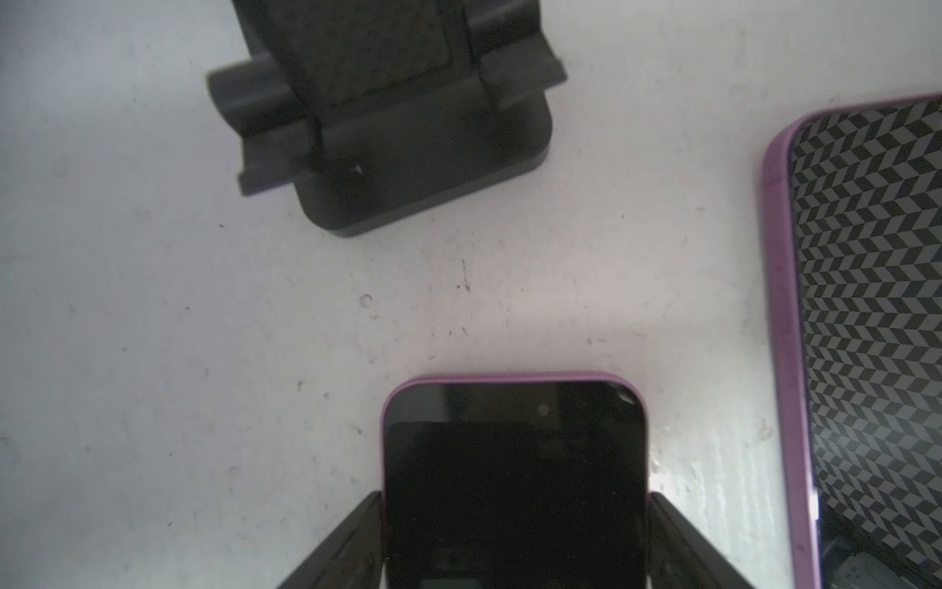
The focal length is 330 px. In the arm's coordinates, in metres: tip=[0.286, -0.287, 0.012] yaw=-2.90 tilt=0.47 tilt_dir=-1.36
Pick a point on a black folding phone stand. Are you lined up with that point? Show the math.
Black folding phone stand: pixel (384, 103)
Going straight down, the gripper lands at: (506, 513)
Offset right in the image ≈ -0.027 m
Offset up in the image ≈ 0.097 m
Image right, in the arm's axes = (cos(yaw), sin(yaw)) = (cos(-2.90), sin(-2.90)) = (-0.971, -0.239)
Image up, in the arm's axes = (-sin(yaw), cos(yaw)) = (0.239, -0.971)
Move = offset right · image right + offset up · image up = -0.027 · (-0.971, -0.239) + 0.097 · (0.239, -0.971) = (0.049, -0.088) m
New position = tip + move = (0.286, -0.287) + (0.049, -0.088) = (0.335, -0.375) m
Length of the move = √(0.049² + (-0.088)²) = 0.101 m
Lined up (within 0.02 m)? 0.101 ≥ 0.02, so no
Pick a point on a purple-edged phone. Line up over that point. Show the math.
Purple-edged phone: pixel (855, 162)
Going straight down, the gripper lands at: (506, 513)
Offset right in the image ≈ 0.092 m
Offset up in the image ≈ 0.092 m
Image right, in the arm's axes = (cos(yaw), sin(yaw)) = (cos(-2.90), sin(-2.90)) = (-0.971, -0.239)
Image up, in the arm's axes = (-sin(yaw), cos(yaw)) = (0.239, -0.971)
Move = offset right · image right + offset up · image up = 0.092 · (-0.971, -0.239) + 0.092 · (0.239, -0.971) = (-0.067, -0.111) m
New position = tip + move = (0.286, -0.287) + (-0.067, -0.111) = (0.219, -0.398) m
Length of the move = √((-0.067)² + (-0.111)²) = 0.130 m
Lined up to begin with (within 0.02 m)? 0.130 ≥ 0.02, so no
